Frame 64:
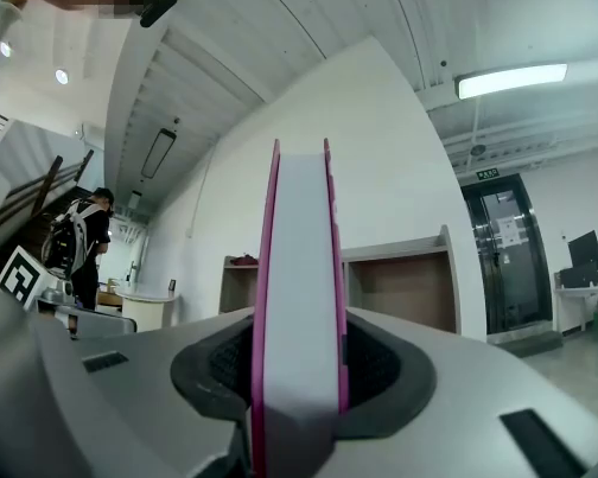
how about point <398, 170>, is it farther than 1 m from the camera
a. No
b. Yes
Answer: a.
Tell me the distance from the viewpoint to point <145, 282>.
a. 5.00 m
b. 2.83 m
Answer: b.
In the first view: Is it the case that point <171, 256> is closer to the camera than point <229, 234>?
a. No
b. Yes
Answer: a.
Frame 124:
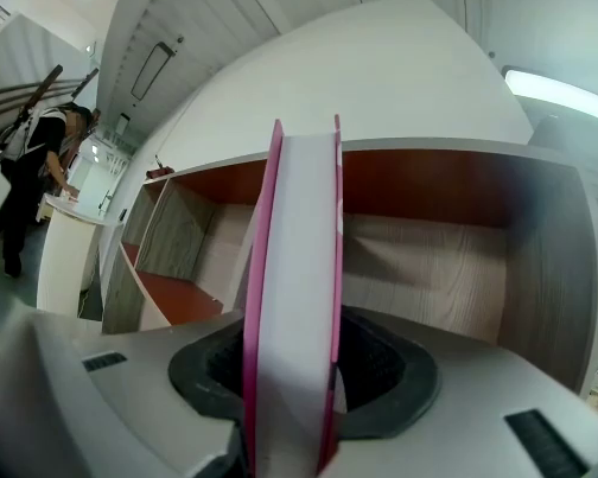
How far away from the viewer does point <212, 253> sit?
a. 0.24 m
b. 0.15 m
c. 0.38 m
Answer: c.
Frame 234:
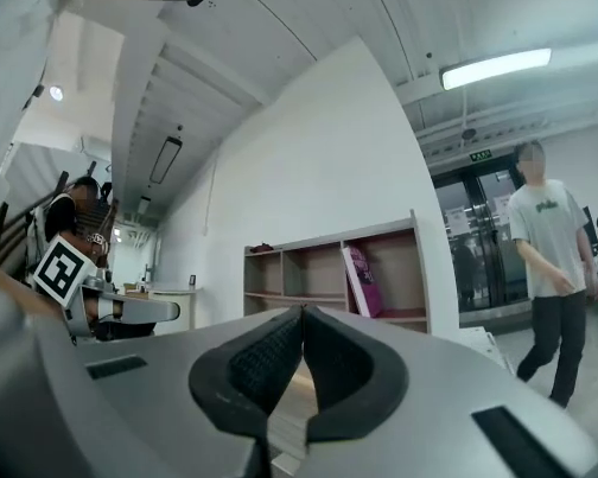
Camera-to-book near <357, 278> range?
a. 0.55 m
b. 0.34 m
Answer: a.
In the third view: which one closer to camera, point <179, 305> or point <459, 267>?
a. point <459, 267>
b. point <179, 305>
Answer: b.
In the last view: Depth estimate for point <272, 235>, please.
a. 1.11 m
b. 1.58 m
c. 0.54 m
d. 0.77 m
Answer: a.
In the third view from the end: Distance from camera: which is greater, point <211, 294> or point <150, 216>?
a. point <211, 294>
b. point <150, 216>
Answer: b.
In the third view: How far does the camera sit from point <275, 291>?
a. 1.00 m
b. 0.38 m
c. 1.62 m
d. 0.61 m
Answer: a.
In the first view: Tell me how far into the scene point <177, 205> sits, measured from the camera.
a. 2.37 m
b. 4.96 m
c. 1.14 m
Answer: a.
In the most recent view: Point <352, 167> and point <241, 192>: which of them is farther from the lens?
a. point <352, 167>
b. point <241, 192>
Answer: b.
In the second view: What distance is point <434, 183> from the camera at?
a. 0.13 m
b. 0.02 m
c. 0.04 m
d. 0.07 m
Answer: a.
